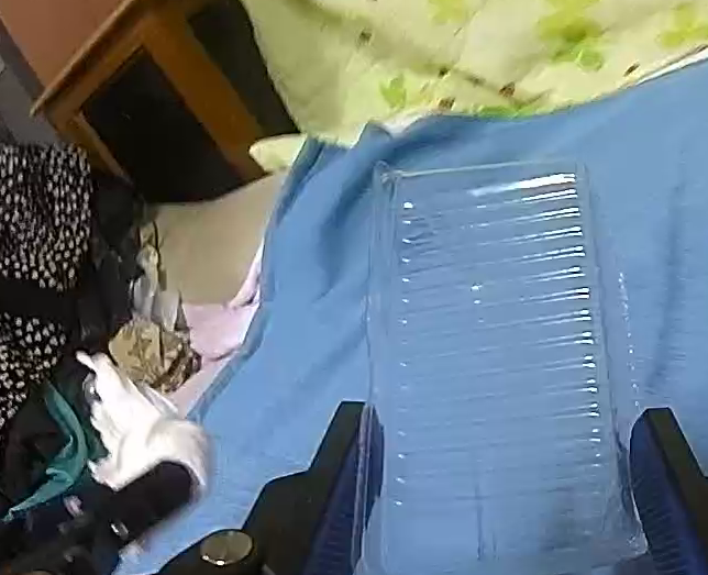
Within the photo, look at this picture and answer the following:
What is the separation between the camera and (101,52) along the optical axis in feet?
3.689

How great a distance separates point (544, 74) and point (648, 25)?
14.9cm

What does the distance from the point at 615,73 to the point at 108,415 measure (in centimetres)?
70.2

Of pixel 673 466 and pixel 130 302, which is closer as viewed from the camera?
pixel 673 466

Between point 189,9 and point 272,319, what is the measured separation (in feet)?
2.089

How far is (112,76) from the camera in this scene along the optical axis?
1.163m

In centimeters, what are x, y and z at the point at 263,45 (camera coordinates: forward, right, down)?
(117.1, -17.8, -43.2)

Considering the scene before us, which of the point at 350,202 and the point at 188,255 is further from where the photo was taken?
the point at 188,255

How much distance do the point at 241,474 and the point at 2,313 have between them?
510mm

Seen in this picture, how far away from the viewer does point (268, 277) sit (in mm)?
804

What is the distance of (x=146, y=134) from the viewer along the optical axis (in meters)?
1.235

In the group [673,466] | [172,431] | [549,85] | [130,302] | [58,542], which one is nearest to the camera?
[673,466]

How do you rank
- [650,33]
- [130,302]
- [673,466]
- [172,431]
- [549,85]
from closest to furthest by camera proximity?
[673,466]
[172,431]
[650,33]
[549,85]
[130,302]

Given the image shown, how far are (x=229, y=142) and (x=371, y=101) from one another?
0.876 ft

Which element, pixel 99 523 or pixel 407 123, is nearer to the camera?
pixel 99 523

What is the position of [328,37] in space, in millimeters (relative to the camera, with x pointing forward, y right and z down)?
(1104, -55, -422)

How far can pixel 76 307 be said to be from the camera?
0.935 meters

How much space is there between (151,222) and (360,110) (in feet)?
1.336

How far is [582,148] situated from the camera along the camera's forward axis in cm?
60.7

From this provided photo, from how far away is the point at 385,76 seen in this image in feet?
3.438

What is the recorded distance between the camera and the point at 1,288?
88.3cm

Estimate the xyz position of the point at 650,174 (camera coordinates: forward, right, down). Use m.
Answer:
(0.494, 0.233, -0.089)

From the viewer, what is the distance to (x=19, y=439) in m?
0.708
